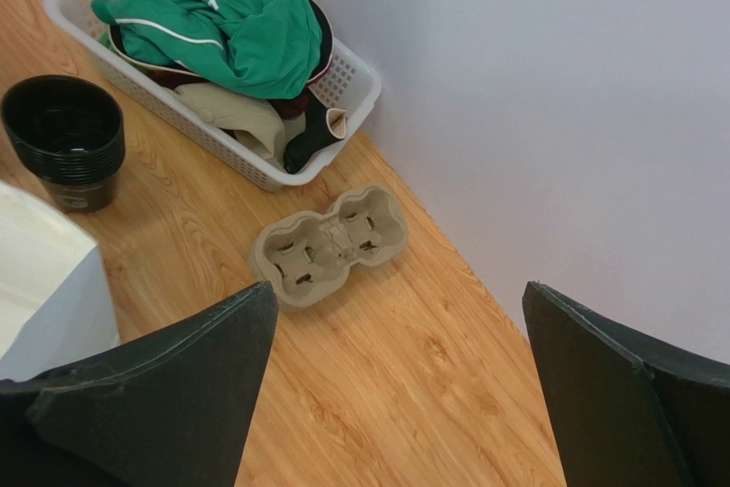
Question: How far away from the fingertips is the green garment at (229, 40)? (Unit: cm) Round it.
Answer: 44 centimeters

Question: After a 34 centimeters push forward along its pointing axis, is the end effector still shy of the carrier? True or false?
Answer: false

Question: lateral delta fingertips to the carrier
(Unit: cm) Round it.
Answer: 9 centimeters left

